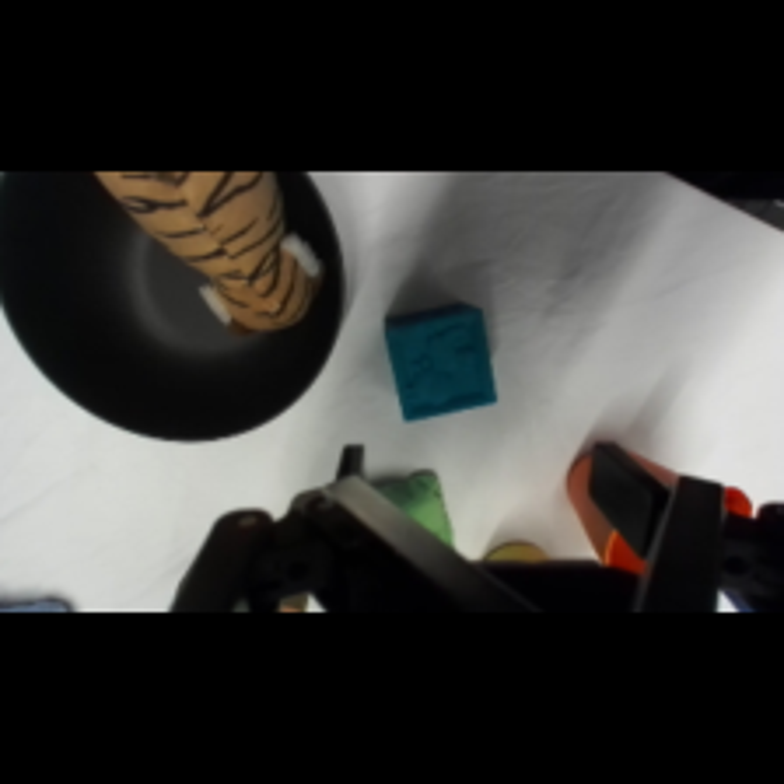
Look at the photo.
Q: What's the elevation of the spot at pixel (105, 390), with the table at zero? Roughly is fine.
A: 0.05 m
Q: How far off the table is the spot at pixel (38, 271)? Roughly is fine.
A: 0.04 m
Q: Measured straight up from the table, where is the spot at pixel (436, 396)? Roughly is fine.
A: 0.05 m
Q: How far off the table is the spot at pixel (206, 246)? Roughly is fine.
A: 0.08 m
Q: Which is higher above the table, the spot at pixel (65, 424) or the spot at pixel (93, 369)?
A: the spot at pixel (93, 369)
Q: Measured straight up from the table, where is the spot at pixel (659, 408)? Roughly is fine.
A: 0.00 m
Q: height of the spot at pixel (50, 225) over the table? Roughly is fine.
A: 0.04 m
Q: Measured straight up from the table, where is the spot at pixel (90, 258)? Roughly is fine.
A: 0.02 m
